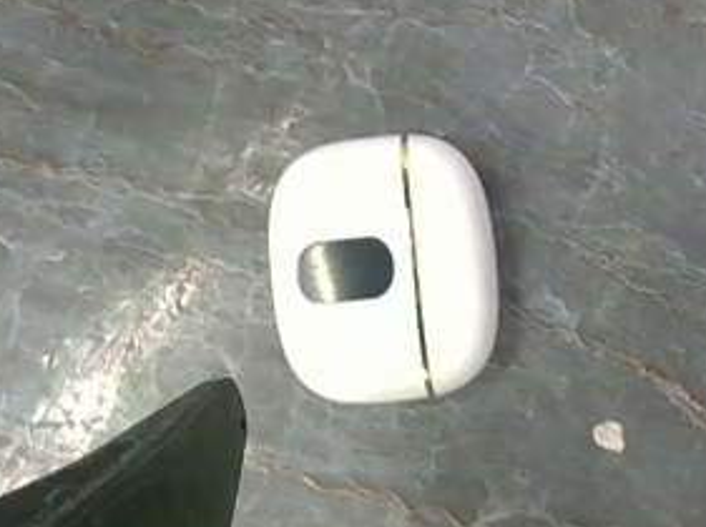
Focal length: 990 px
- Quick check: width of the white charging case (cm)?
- 4.4 cm
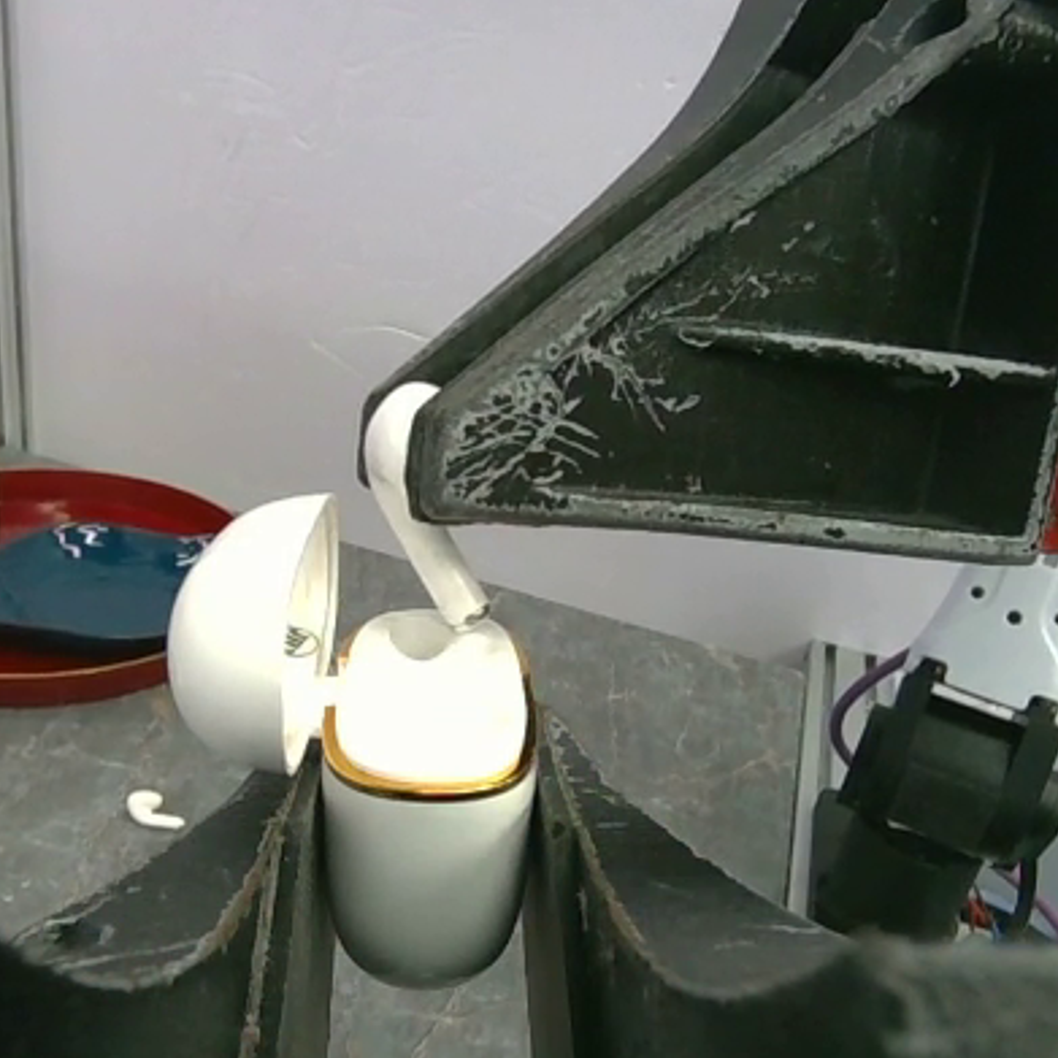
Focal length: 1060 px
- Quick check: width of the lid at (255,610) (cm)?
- 1.9 cm
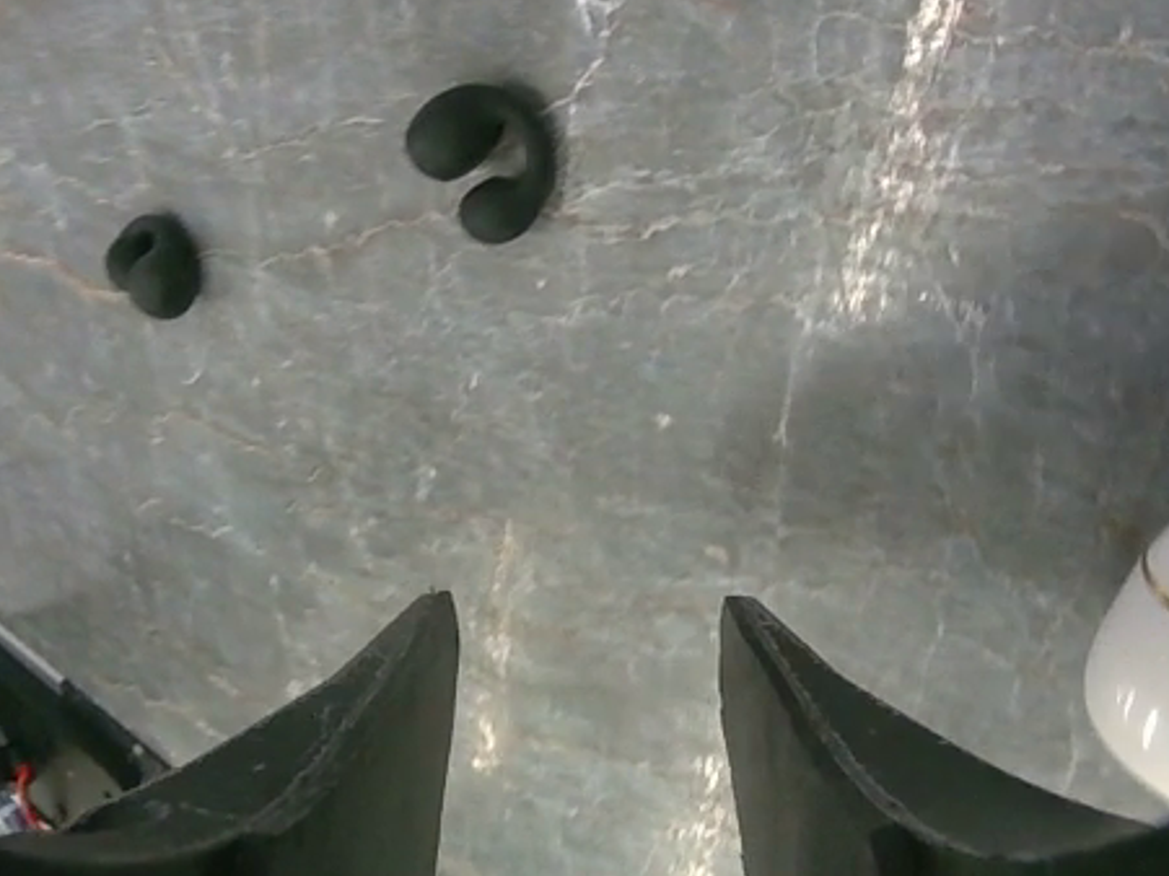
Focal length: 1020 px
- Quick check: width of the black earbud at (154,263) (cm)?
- 2.3 cm
